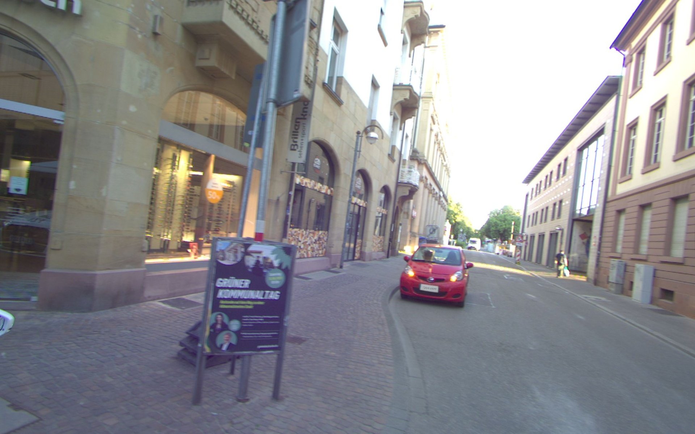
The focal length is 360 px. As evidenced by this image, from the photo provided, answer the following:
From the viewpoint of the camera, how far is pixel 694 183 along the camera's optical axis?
12.3 m

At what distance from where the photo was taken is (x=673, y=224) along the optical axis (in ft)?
44.6

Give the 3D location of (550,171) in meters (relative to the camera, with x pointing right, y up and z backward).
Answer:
(21.38, 5.63, -37.93)

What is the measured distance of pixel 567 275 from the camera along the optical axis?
23.3m

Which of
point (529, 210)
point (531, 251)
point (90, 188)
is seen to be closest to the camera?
point (90, 188)

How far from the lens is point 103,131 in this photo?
4.36 m

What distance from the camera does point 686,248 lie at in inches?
485

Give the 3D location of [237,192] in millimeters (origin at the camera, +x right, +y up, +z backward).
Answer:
(-2766, 824, -8839)

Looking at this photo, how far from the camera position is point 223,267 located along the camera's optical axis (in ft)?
22.7

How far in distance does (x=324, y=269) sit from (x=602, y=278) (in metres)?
16.7

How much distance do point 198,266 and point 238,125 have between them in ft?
12.4

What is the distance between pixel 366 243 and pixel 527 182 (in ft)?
158

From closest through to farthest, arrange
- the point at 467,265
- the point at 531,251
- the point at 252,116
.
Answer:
the point at 252,116, the point at 467,265, the point at 531,251

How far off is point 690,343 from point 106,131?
11864 mm

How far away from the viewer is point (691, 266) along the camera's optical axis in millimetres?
11912

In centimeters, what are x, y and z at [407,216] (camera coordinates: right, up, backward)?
(451, 74, -2759)

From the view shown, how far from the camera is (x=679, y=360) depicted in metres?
6.48

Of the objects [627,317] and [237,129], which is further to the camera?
[627,317]

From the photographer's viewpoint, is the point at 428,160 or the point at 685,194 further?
the point at 428,160

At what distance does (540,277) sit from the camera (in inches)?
926

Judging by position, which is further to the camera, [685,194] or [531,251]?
[531,251]

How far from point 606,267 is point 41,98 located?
77.7 ft

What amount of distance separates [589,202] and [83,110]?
27.7m
